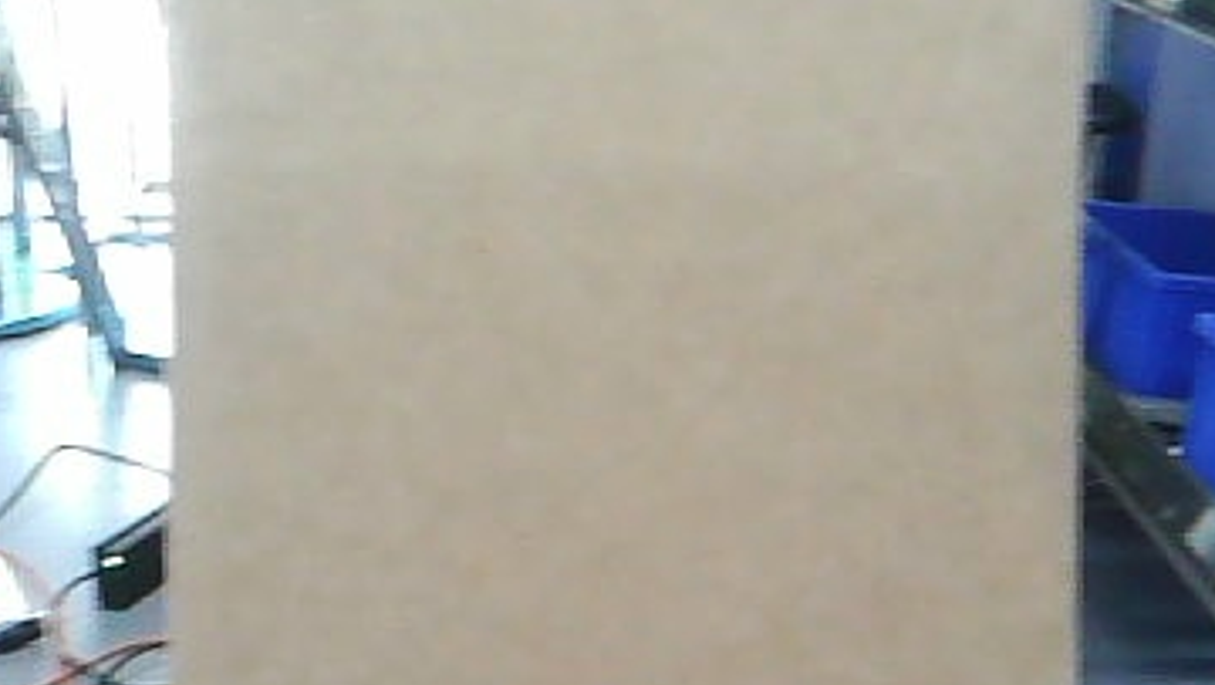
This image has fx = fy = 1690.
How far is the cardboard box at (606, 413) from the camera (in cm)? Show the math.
Physical size ≈ 4.5 cm
Edges: (178, 402), (1075, 427)
Apparent size = √((1075 - 178)² + (427 - 402)²) = 897 px
Depth = focal length × physical size / apparent size = 1690 × 4.5 / 897 = 8.5 cm
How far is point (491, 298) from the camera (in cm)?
8.5
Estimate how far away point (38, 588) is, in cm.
230.6
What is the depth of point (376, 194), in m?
0.08
